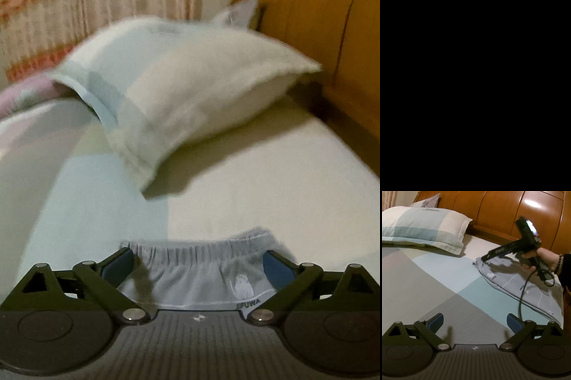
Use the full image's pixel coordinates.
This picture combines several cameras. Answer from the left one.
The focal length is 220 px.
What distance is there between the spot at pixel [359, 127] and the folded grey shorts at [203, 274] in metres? 0.393 meters.
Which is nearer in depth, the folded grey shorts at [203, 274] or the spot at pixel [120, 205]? The folded grey shorts at [203, 274].
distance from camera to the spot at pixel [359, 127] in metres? 0.305 meters.
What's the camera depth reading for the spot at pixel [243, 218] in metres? 0.214 meters.
